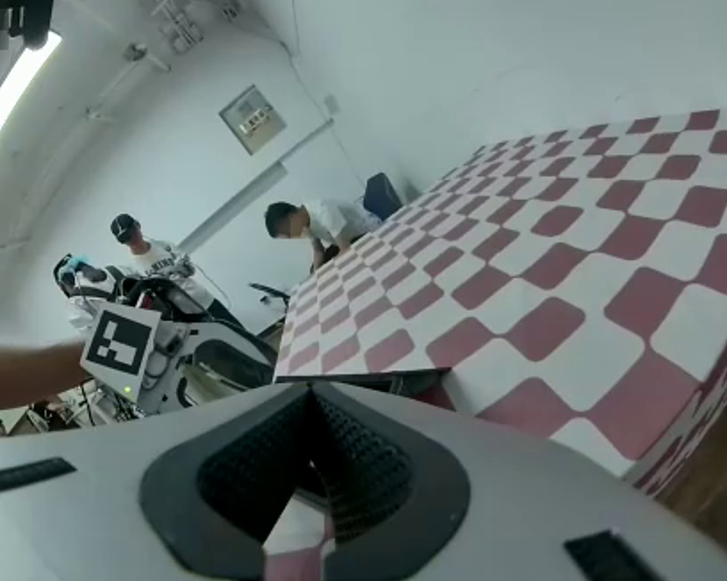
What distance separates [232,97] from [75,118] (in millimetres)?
1689

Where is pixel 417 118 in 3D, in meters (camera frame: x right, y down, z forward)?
(0.317, -0.891, 1.257)

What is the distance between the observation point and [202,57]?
68.84 inches

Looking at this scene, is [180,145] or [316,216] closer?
[316,216]

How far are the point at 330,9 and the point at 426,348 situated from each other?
1633 mm

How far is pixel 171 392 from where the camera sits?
23.3 cm

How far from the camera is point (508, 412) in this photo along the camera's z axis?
0.815 feet

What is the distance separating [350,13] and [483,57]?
76.4 cm

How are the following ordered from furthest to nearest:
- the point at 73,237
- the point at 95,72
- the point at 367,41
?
the point at 73,237 → the point at 95,72 → the point at 367,41

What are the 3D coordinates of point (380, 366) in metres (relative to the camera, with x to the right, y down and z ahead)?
(0.027, 0.116, 0.415)

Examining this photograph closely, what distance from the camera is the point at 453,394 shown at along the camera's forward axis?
30.5cm

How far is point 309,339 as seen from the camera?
62.7 cm

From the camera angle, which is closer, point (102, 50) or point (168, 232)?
point (102, 50)

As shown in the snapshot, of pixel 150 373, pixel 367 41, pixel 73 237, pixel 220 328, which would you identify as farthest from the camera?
pixel 73 237

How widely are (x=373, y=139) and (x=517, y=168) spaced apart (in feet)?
5.510

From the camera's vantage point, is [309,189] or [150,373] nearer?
[150,373]

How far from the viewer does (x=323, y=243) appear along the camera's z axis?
6.826 ft

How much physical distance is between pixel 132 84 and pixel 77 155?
1108mm

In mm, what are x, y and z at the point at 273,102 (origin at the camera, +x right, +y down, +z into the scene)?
(-817, -1805, 2101)

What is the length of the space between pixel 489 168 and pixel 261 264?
8.102 ft

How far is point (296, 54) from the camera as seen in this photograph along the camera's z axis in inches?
71.16

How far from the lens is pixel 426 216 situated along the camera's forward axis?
31.61 inches

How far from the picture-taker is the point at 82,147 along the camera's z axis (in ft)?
5.647
